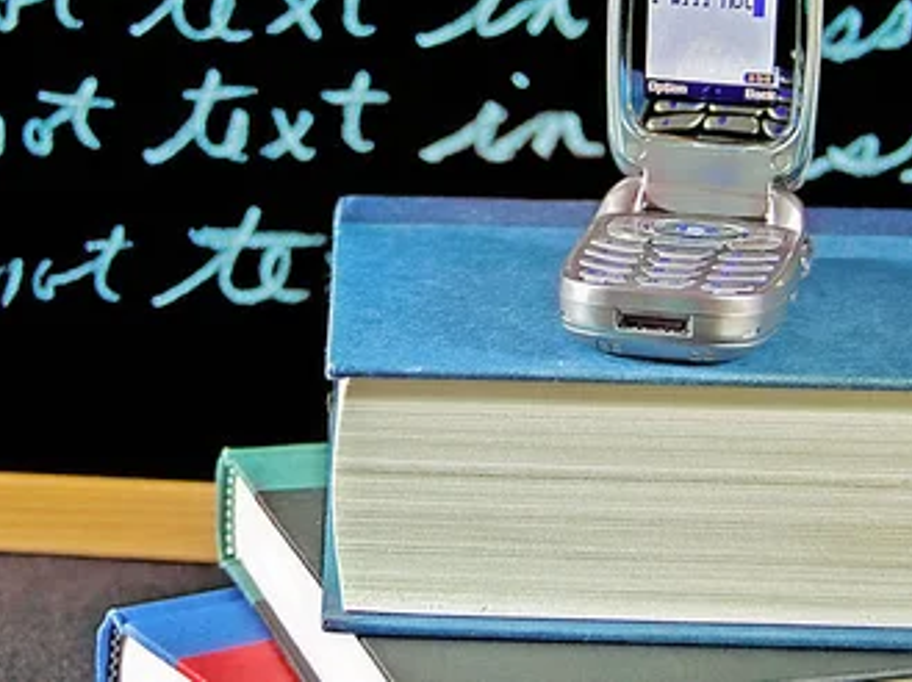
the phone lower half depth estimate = 0.688 m.
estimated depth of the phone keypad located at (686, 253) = 0.707 m.
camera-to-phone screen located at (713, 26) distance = 0.749 m.
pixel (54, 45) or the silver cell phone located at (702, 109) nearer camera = The silver cell phone located at (702, 109).
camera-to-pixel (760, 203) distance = 0.746 m.
